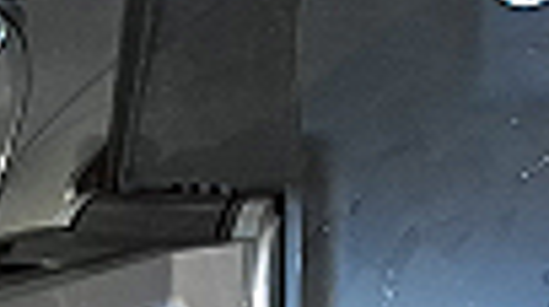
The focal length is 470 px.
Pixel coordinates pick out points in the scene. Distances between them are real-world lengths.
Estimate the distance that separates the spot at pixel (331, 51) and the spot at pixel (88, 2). The distance is about 267 mm.
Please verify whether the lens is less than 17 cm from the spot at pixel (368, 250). no
